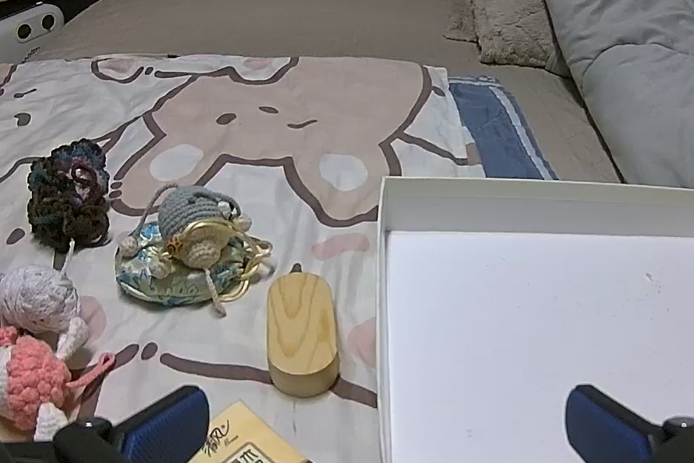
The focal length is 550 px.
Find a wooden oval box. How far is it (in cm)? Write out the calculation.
Pixel: (301, 336)
Opposite edges: (266, 331), (337, 331)
Size in the image = 337 - 266 = 71 px
Physical size ≈ 4.5 cm
Depth = focal length * physical size / size in the image = 550 * 4.5 / 71 = 34.9 cm
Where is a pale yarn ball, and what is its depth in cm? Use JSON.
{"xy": [36, 299], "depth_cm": 29.6}
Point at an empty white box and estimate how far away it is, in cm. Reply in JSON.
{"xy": [551, 199], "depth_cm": 43.6}
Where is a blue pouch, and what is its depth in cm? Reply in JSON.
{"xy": [169, 285], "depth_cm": 36.2}
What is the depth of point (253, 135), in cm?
55.9
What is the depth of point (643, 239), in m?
0.45
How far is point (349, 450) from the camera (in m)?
0.29
